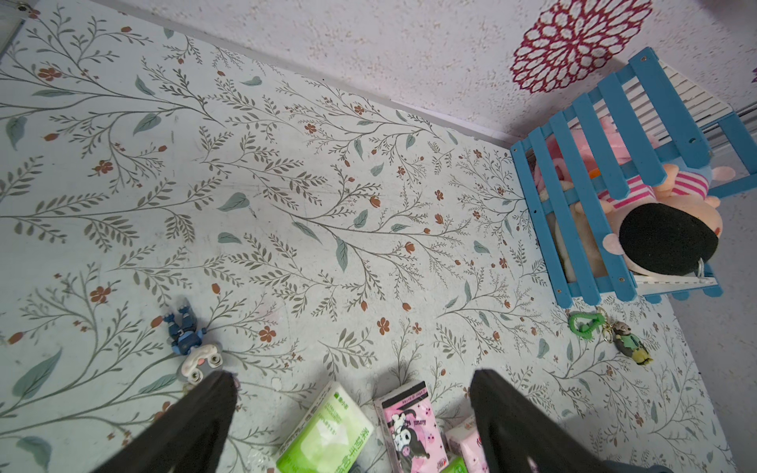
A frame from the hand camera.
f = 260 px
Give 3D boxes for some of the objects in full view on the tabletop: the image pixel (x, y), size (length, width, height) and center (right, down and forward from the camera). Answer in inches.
1. blue toy figurine: [184, 333]; [1.4, 1.0, 0.8]; [-6.6, 3.0, 8.7] in

